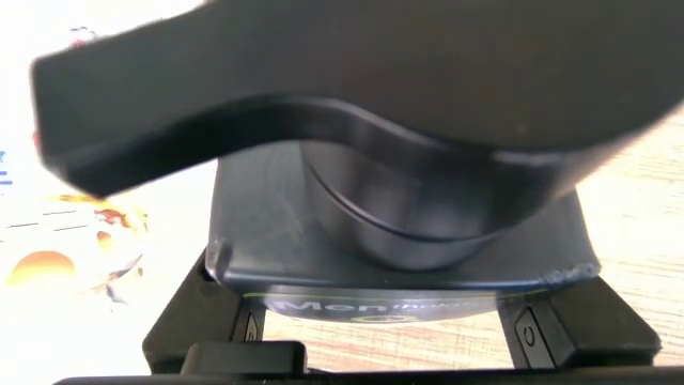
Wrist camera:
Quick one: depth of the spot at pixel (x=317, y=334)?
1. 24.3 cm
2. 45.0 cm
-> 1
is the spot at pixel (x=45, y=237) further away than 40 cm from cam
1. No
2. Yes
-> 1
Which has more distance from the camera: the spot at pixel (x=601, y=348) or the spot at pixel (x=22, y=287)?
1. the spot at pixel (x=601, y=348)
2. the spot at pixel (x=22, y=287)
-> 2
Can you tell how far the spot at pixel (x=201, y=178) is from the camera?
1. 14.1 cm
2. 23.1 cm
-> 2
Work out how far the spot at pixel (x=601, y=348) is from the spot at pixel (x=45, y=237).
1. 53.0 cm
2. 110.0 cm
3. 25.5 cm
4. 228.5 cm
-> 3
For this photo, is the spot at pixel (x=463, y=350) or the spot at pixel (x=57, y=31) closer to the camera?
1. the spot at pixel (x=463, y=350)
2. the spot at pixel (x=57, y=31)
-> 1
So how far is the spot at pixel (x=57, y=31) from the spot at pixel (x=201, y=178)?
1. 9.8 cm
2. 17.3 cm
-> 2
